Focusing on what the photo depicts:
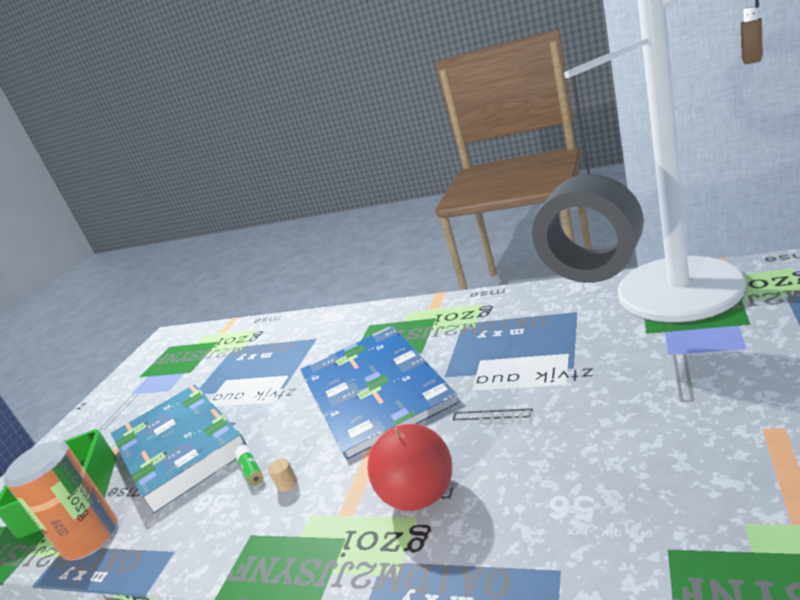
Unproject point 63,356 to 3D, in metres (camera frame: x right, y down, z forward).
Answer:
(-1.675, 0.281, 3.095)

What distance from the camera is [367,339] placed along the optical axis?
0.91 metres

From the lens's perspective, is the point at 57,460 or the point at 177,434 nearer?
the point at 57,460

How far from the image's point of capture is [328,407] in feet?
2.57

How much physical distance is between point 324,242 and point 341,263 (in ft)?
1.28

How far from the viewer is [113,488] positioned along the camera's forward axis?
0.79m

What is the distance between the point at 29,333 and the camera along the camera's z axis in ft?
11.65

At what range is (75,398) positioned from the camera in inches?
103.95

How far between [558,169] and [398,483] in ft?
5.38

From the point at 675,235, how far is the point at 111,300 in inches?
138.78

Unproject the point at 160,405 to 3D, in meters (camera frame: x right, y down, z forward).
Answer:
(-0.340, 0.150, 0.883)

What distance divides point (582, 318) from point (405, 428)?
13.10 inches

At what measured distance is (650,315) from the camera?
76.3 centimetres

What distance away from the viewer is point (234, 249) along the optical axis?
12.504 feet

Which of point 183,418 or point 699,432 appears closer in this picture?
point 699,432

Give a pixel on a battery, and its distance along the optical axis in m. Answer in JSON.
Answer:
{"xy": [248, 465], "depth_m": 0.718}

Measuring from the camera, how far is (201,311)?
3086mm

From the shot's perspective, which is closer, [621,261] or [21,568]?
[621,261]
